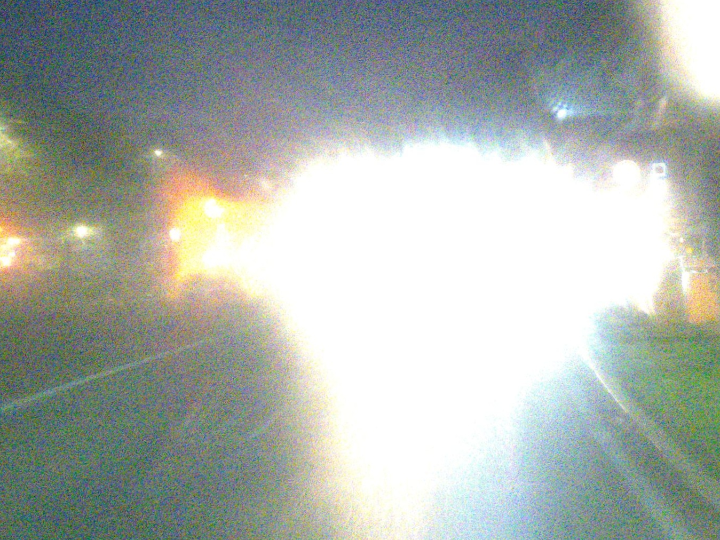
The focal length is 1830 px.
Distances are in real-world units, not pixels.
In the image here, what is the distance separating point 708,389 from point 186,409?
424cm

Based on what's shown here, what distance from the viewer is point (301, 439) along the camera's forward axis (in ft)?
41.3

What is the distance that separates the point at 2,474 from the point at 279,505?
1.84 metres

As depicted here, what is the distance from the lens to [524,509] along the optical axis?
9720mm

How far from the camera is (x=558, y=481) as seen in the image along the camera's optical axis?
1096cm

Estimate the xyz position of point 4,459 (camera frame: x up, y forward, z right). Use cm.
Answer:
(-115, 1120, -217)

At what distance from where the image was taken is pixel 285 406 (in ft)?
49.3

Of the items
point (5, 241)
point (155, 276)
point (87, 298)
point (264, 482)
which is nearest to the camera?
point (264, 482)

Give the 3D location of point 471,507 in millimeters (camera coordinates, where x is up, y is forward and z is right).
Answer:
(-1295, 10052, 609)

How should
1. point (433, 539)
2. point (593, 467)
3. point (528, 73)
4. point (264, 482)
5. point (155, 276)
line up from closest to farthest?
1. point (433, 539)
2. point (264, 482)
3. point (593, 467)
4. point (155, 276)
5. point (528, 73)

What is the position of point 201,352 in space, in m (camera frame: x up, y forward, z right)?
(-0.96, 21.37, -1.85)

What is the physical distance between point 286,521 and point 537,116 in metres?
33.7

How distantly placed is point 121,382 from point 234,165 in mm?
29159

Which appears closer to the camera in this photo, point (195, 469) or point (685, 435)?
point (195, 469)

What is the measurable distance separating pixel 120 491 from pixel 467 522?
2.06 m

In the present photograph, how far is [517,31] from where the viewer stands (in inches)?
1662

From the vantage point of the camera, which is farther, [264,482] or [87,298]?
[87,298]

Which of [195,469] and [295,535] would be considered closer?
[295,535]

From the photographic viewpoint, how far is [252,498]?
1000 centimetres

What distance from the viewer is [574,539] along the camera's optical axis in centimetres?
903

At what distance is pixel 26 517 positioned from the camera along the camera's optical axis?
9221 millimetres

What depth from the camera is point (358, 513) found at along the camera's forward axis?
31.5 feet

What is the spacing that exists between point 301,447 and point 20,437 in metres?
1.95
